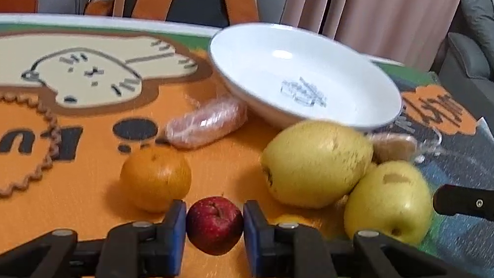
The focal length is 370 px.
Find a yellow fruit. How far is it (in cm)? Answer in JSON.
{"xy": [314, 161], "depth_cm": 22.3}
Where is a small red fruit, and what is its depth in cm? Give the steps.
Position in the image: (213, 223)
Endpoints: (198, 248), (229, 200)
Apparent size = √((229 - 198)² + (248 - 200)²) = 57 px
Real size ≈ 2.1 cm
Depth = focal length · real size / apparent size = 370 · 2.1 / 57 = 13.6 cm
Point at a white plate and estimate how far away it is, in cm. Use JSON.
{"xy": [290, 74], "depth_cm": 41.0}
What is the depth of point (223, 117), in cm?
29.4
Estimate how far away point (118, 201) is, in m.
0.231
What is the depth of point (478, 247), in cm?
24.4
